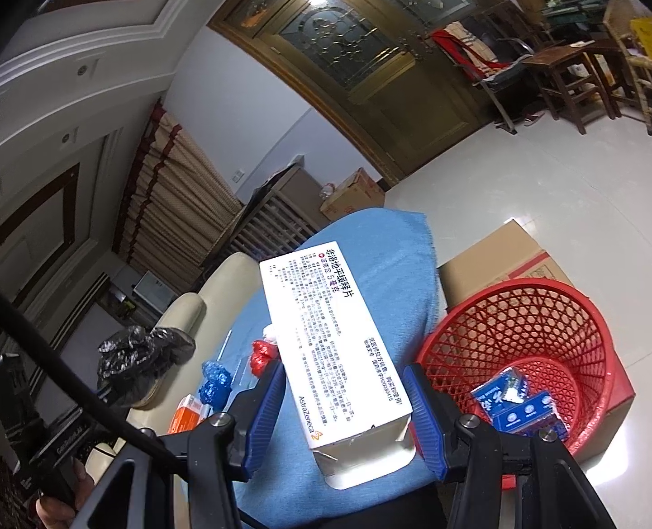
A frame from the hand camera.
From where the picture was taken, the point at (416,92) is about 2.09 m away.
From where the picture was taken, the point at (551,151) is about 1.14 m away.
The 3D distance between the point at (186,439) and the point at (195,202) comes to 3.66 m.
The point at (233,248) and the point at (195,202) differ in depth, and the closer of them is the point at (233,248).
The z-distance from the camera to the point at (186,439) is 0.07 m.
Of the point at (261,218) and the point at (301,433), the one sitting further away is the point at (261,218).
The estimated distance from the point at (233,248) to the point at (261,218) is 0.54 m.
